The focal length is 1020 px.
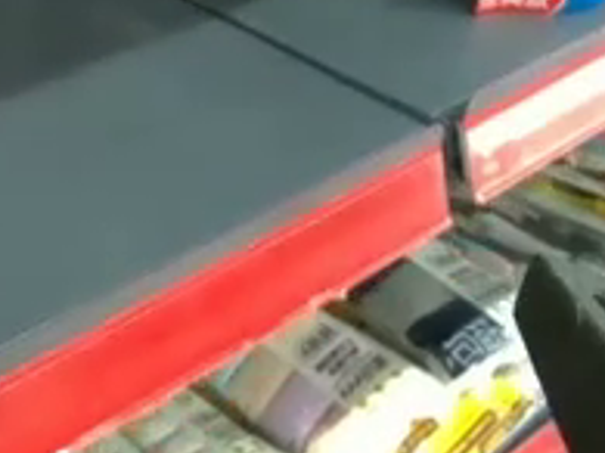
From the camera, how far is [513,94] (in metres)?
0.545

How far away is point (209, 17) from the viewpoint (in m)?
0.587

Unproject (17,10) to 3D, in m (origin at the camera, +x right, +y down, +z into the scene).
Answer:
(-0.161, -0.122, 0.572)

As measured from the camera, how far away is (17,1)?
584 millimetres

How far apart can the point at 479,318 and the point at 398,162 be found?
438 millimetres

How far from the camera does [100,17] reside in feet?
1.880

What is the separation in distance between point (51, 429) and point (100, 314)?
0.154ft

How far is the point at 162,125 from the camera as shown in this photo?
0.484 m

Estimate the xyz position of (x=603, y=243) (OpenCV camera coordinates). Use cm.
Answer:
(28.3, 2.1, 111.5)

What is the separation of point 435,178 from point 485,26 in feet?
0.411

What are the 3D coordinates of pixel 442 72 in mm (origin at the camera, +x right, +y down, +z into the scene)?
(63, -74, 549)

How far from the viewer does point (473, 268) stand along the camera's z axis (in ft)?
3.183

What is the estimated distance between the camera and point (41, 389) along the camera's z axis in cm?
35.9

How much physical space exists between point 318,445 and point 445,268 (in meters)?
0.206

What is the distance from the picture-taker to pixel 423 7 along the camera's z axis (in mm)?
611

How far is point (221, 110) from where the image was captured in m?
0.502
